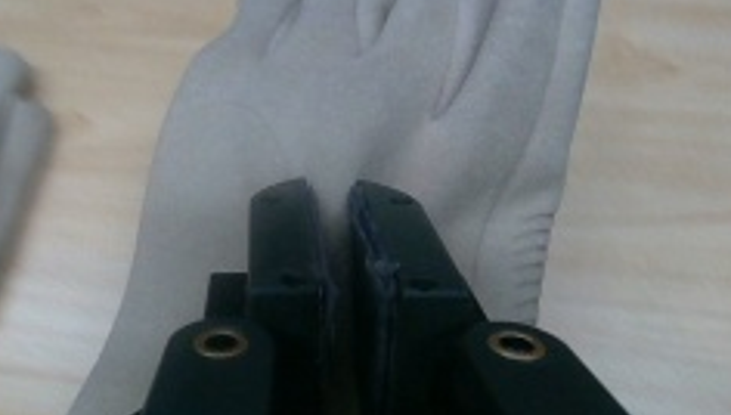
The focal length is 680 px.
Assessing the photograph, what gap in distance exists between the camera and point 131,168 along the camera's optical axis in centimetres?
22.5

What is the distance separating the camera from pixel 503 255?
13.4 cm

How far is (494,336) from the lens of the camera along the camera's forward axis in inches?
2.99

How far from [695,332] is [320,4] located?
141mm

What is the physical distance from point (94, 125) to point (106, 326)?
8.3 cm

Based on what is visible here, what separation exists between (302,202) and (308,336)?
1.05 inches

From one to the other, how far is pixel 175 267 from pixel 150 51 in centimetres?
15.8

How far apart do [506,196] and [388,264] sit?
59 mm

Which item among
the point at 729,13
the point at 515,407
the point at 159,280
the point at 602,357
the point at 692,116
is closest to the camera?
the point at 515,407

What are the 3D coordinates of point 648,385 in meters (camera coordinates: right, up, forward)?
(0.076, -0.049, 0.196)

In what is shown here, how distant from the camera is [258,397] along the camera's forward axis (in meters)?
0.063

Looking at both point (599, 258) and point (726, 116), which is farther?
point (726, 116)

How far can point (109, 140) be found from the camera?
0.232 m

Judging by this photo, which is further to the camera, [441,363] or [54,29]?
[54,29]

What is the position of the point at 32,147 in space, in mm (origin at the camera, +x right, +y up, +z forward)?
(-115, 21, 219)

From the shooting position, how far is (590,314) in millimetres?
208

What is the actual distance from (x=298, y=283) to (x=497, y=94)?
0.075 metres

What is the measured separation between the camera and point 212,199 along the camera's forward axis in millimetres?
134

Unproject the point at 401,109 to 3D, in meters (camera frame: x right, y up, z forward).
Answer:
(0.007, 0.020, 0.139)

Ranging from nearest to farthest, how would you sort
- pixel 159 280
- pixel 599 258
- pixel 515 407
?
pixel 515 407 < pixel 159 280 < pixel 599 258

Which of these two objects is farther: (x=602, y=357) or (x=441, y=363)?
(x=602, y=357)

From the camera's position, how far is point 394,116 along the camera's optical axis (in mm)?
138

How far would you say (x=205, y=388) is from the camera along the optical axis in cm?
6.3
